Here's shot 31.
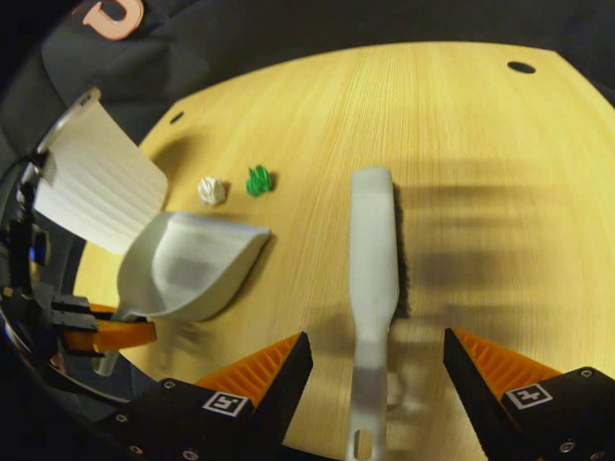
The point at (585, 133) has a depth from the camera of 0.160m.
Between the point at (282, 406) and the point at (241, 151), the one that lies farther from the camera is the point at (241, 151).
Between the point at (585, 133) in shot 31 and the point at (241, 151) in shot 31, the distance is 0.449m.
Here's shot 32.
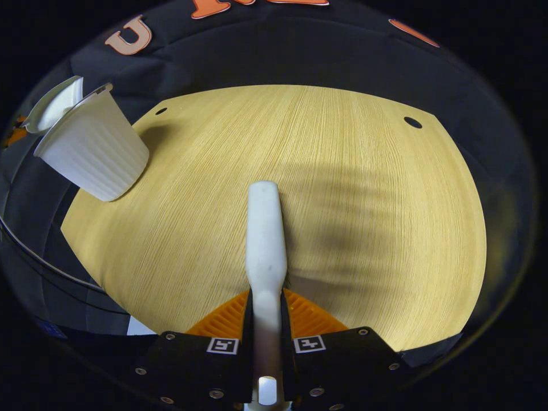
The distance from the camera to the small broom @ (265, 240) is 0.134m.
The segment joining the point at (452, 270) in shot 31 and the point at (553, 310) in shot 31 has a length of 0.095m.
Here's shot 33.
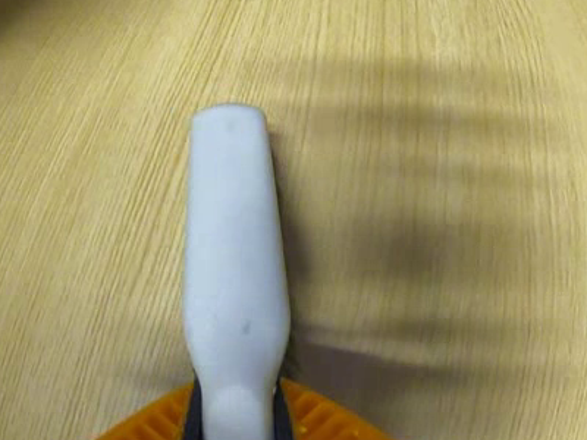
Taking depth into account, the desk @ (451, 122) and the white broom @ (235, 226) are 0.109m apart.
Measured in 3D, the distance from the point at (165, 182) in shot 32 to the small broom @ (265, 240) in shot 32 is 0.190m.
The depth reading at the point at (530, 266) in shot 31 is 0.151m.
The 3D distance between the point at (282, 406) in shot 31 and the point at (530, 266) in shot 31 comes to 0.201m.
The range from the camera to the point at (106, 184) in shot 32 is 0.198m.
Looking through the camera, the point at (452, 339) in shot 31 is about 0.120m away.
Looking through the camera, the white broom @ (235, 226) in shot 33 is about 0.151m away.
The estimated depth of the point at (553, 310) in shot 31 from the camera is 0.128m.
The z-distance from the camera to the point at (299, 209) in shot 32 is 0.184m.
